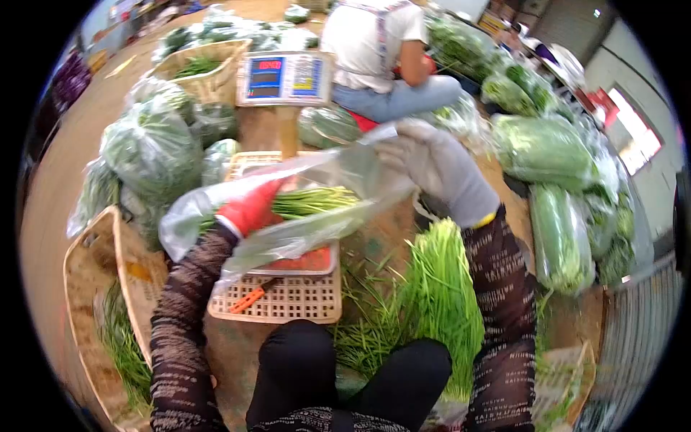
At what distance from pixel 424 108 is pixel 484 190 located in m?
0.870

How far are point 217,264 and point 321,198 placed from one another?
300 millimetres

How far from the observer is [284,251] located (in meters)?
0.355

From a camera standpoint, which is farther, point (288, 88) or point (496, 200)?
point (288, 88)

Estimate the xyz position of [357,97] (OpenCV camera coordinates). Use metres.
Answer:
(0.019, -0.473, 0.754)

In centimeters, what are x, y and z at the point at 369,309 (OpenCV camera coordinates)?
(5.8, 31.2, 73.6)

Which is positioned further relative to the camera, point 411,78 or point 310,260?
point 411,78

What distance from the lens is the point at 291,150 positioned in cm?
66.2

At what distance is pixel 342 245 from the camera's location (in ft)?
2.685

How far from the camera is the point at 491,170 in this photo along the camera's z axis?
0.978m

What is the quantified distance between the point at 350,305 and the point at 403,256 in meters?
0.284

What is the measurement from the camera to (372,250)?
83.9cm

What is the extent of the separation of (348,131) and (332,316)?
0.700 meters

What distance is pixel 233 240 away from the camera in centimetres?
31.1

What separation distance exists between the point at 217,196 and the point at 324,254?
0.308m

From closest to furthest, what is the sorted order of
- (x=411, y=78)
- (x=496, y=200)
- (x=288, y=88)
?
(x=496, y=200) → (x=288, y=88) → (x=411, y=78)

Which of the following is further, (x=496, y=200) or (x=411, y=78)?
(x=411, y=78)

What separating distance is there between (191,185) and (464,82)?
2.134 metres

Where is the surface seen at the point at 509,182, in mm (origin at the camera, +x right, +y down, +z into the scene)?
(935, -230, 1056)

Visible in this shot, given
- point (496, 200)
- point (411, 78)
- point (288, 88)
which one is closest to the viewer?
point (496, 200)

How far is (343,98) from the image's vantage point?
76.4 cm

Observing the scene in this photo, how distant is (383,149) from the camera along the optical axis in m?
0.292

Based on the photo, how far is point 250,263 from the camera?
381mm
